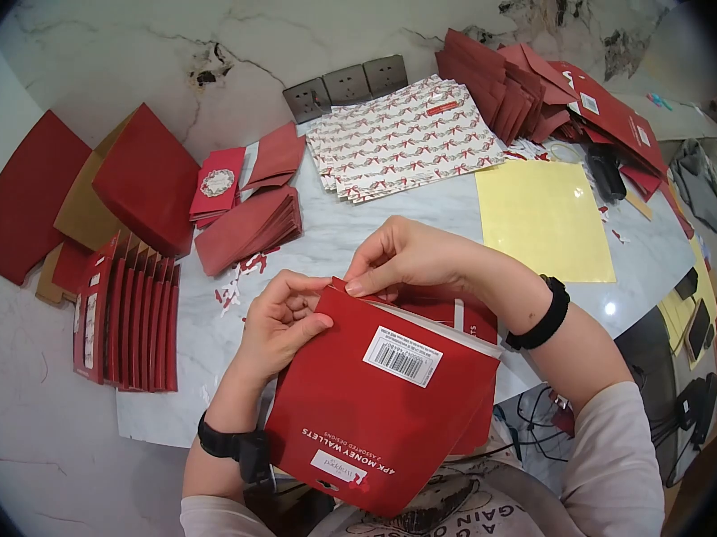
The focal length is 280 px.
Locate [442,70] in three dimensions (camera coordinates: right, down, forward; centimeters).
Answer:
(18.5, -42.1, 46.0)

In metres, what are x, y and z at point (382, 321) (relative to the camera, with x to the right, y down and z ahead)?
(0.023, 0.051, 0.263)

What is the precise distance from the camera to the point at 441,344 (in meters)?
0.256

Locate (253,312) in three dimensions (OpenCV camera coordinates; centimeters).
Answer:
(-10.0, 4.3, 24.9)

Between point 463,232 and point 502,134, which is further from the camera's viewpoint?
point 502,134

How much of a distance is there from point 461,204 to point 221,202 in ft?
1.326

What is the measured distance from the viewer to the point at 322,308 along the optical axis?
0.262 metres

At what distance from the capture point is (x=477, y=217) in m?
0.352

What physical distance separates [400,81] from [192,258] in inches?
21.82

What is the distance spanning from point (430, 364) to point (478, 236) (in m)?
0.182

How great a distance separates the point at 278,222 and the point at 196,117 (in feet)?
1.163

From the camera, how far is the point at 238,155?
0.499m

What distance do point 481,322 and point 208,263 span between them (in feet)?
1.288

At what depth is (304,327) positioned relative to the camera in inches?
9.59

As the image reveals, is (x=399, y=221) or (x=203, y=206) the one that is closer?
(x=399, y=221)

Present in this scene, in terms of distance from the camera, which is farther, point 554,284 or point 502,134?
point 502,134

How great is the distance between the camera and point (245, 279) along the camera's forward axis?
1.291ft

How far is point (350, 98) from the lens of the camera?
1.670 ft

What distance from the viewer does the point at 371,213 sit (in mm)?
386

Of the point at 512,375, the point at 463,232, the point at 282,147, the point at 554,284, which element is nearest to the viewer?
the point at 554,284

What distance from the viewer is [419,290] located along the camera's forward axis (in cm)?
32.3

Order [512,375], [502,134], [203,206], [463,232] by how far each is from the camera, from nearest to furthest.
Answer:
[512,375] < [463,232] < [502,134] < [203,206]

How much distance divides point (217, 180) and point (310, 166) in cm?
18.8
